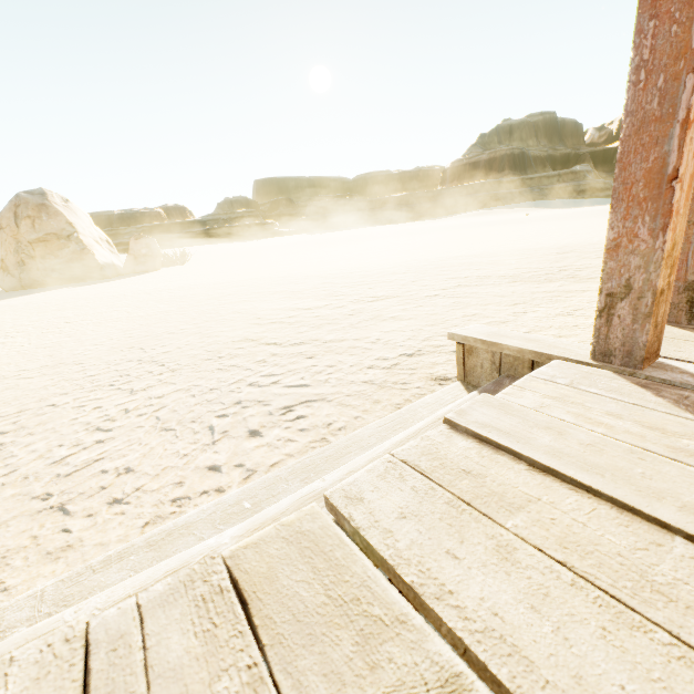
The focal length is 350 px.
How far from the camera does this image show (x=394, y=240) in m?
20.7

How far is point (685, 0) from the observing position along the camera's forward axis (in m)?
1.00

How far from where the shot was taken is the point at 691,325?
1.70 metres

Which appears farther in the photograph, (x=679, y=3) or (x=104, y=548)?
(x=104, y=548)

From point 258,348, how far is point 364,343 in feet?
3.51

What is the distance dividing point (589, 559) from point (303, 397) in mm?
1869

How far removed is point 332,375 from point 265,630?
2089 mm

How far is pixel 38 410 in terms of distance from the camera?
8.62ft

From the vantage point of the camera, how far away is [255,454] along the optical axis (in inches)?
71.4

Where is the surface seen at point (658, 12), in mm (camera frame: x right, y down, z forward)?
(919, -989, 1046)

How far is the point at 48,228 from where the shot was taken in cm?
1446

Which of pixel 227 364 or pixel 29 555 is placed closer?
pixel 29 555

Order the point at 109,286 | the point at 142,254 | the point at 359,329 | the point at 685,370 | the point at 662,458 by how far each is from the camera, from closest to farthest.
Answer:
the point at 662,458 → the point at 685,370 → the point at 359,329 → the point at 109,286 → the point at 142,254

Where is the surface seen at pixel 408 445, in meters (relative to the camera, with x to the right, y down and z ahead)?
(0.18, 0.29, 1.03)

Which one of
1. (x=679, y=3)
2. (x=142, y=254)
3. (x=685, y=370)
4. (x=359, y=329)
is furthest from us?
(x=142, y=254)

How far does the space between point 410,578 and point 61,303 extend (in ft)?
35.1

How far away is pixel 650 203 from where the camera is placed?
1171mm

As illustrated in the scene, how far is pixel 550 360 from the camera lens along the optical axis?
1.55 m

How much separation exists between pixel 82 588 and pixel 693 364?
2179mm

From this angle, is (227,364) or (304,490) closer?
(304,490)

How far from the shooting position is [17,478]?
71.7 inches

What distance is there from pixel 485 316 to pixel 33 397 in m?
4.19

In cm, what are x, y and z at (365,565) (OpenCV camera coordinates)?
(4, 42, 69)
